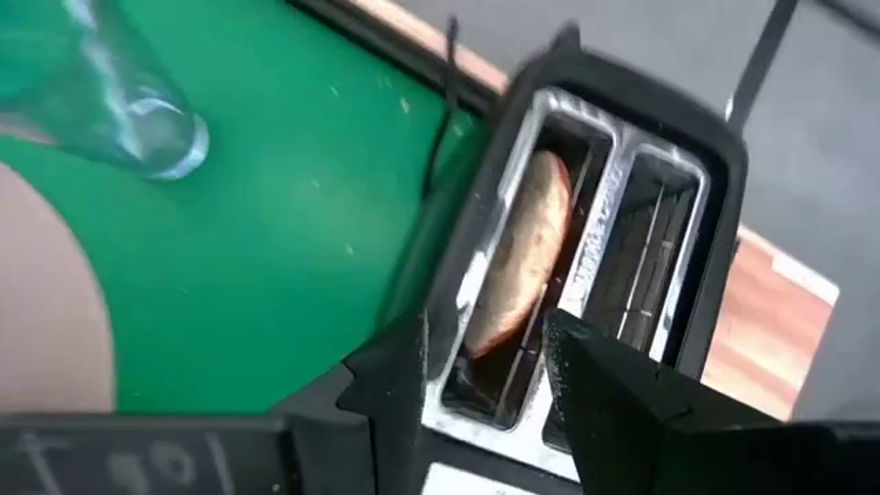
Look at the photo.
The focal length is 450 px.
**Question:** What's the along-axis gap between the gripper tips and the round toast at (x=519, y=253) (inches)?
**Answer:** 2.7

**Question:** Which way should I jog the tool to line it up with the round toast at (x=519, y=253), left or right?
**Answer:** right

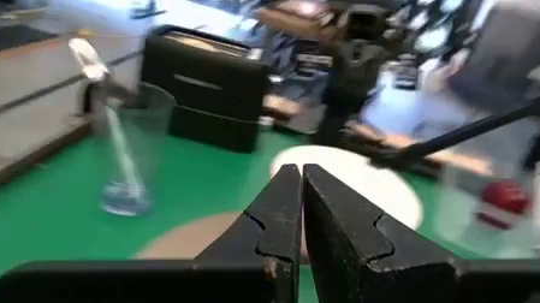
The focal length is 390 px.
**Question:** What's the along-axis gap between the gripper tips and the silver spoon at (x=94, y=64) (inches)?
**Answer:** 13.3

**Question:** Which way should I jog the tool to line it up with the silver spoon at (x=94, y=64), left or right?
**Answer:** left

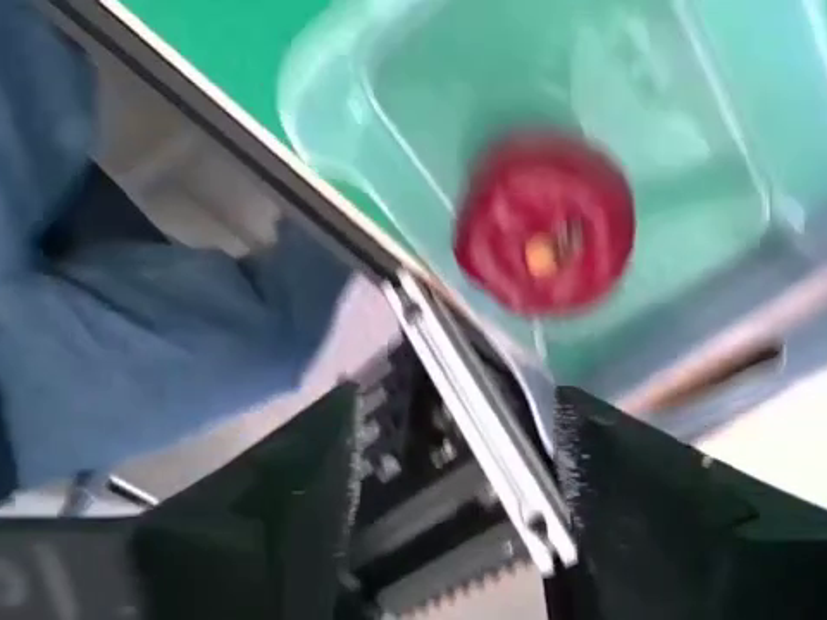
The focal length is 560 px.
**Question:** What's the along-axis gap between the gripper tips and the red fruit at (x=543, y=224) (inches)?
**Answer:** 3.1

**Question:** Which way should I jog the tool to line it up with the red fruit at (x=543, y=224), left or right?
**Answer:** right

